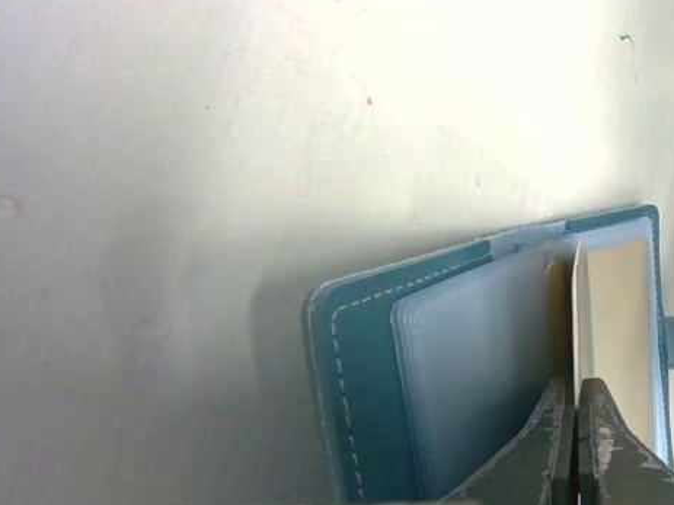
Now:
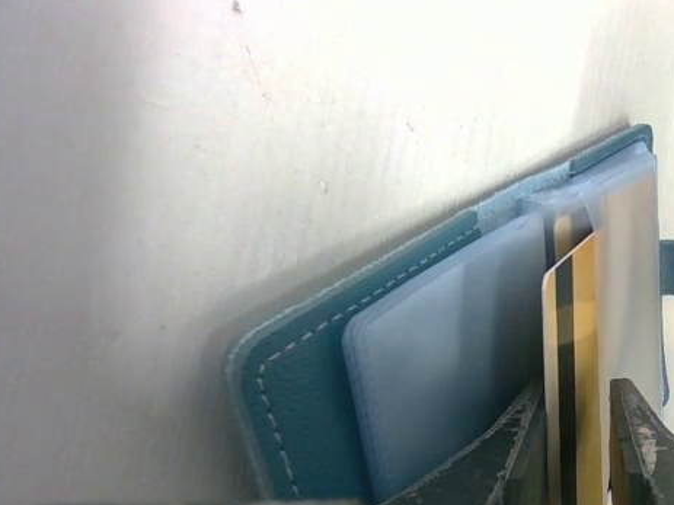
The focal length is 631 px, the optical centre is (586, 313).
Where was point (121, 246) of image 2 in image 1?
[295, 248]
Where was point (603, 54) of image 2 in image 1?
[632, 137]
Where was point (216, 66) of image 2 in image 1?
[355, 140]
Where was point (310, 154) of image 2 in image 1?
[408, 200]
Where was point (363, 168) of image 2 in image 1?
[442, 211]
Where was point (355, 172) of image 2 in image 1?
[437, 214]
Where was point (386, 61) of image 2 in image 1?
[461, 139]
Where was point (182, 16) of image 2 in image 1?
[338, 110]
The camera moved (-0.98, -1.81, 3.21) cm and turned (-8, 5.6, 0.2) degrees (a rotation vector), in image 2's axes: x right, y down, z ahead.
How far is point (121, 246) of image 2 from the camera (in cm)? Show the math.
In image 1: (295, 248)
Lens distortion: small
With the camera's turn undone = (295, 248) rotated by (8, -5.6, -0.2) degrees = (207, 152)
Disparity in y = 152 - 246 = -94 px
Pixels from centre = 152 - 313 = -161 px
Depth = (focal length * move down - pixels from centre * move ahead) / disparity = (631 * (-1.81) - (-161) * 3.21) / (-94) = (-1142.11 - (-516.81)) / (-94) = -625.3 / (-94) = 6.7 cm
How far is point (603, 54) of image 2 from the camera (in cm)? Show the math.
In image 1: (632, 137)
Lens distortion: small
With the camera's turn undone = (632, 137) rotated by (8, -5.6, -0.2) degrees = (570, 38)
Disparity in x = 570 - 603 = -33 px
Pixels from centre = 570 - 586 = -16 px
Depth = (focal length * move right - pixels from centre * move ahead) / disparity = (631 * (-0.98) - (-16) * 3.21) / (-33) = (-618.38 - (-51.36)) / (-33) = -567.02 / (-33) = 17.2 cm
